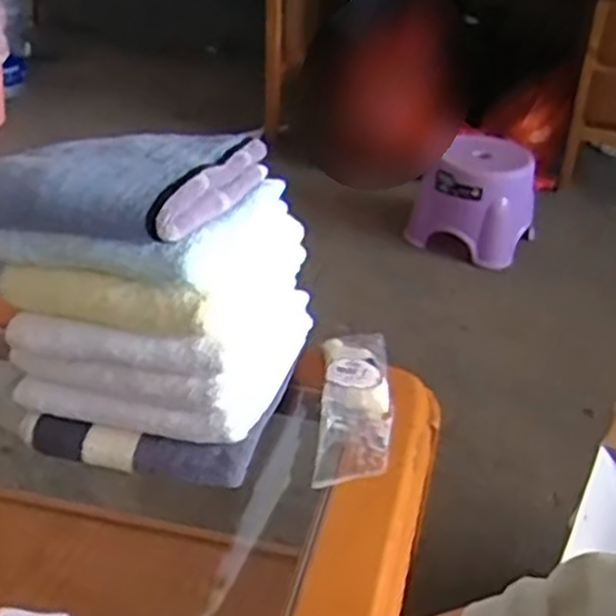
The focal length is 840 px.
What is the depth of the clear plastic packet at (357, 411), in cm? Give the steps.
Endpoints: (361, 334), (350, 480)
Actual size ≈ 12.8 cm
Size in the image = √((361 - 350)² + (480 - 334)²) = 146 px
Depth = focal length × actual size / size in the image = 840 × 12.8 / 146 = 73.6 cm
